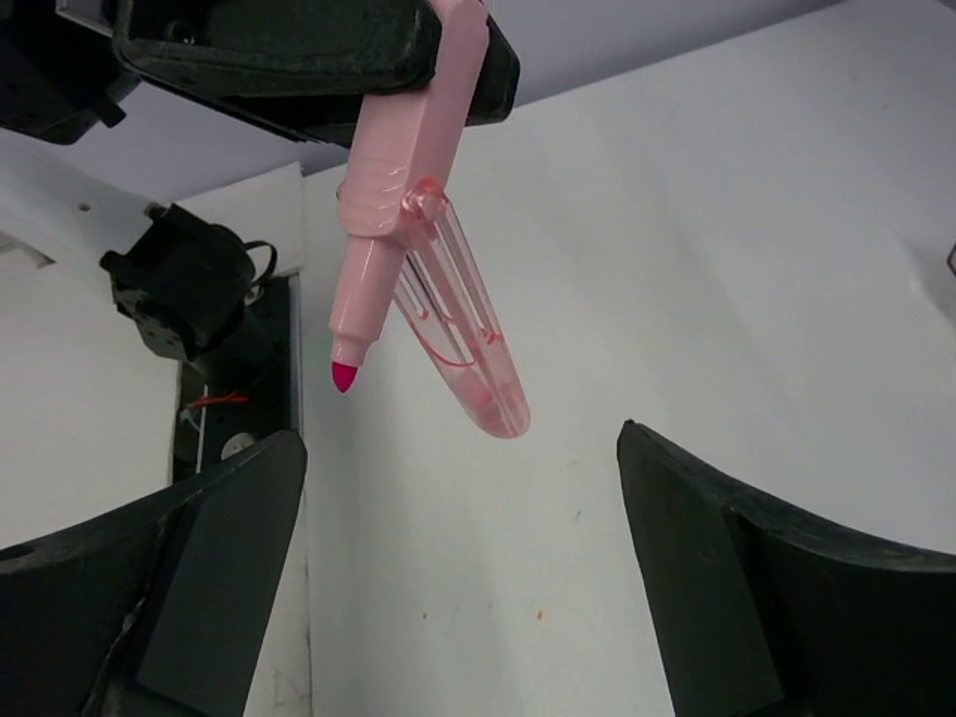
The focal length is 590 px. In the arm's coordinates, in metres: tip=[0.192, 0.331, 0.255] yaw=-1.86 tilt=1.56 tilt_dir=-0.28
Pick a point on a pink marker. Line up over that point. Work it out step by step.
Pink marker: pixel (410, 260)
Spot straight below the gripper: (552, 655)
Error right in the image ≈ 0.000 m
Error up in the image ≈ 0.013 m
Image right, in the arm's axes = (cos(yaw), sin(yaw)) = (cos(-1.86), sin(-1.86)) = (-0.285, -0.958)
Image up, in the arm's axes = (-sin(yaw), cos(yaw)) = (0.958, -0.285)
Move = error right × image right + error up × image up = 0.000 × (-0.285, -0.958) + 0.013 × (0.958, -0.285) = (0.012, -0.004) m
Target = tip + move = (0.192, 0.331) + (0.012, -0.004) = (0.204, 0.327) m
Length of the move = √(0.012² + (-0.004)²) = 0.013 m
Lined up before moving (within 0.02 m)? 0.013 < 0.02, so yes
